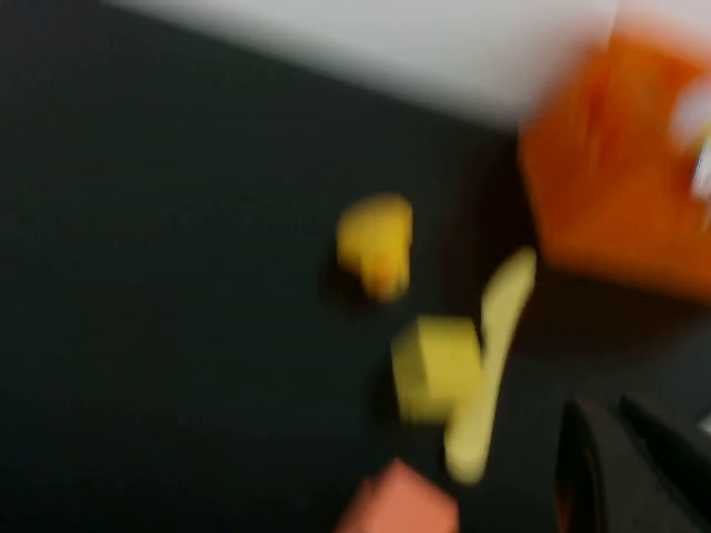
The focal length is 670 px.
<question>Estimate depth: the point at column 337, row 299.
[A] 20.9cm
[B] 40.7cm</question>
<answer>B</answer>
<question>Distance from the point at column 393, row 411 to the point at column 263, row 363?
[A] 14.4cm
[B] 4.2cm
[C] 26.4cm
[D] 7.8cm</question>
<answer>D</answer>
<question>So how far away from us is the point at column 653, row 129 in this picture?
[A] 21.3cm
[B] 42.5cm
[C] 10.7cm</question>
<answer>B</answer>
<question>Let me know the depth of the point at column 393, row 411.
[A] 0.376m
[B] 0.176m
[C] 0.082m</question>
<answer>A</answer>
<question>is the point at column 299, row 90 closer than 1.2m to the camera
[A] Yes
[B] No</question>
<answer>A</answer>
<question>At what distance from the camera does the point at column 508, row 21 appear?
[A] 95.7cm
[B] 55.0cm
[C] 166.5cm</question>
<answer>B</answer>
